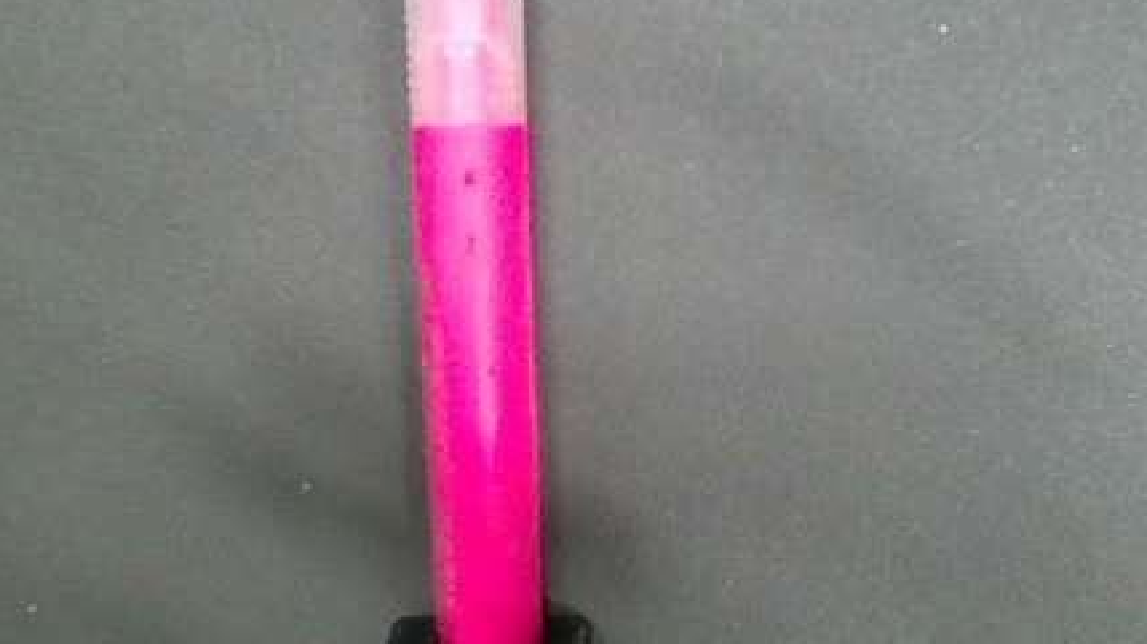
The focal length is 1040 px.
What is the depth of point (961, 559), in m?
0.156
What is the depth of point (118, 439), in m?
0.160
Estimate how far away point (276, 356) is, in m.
0.155
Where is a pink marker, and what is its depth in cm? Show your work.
Location: (477, 428)
Edges: (419, 313), (537, 308)
Size in the image = sqrt((537 - 419)**2 + (313 - 308)**2) = 118 px
Physical size ~ 1.5 cm
Distance = focal length * physical size / size in the image = 1040 * 1.5 / 118 = 13.2 cm
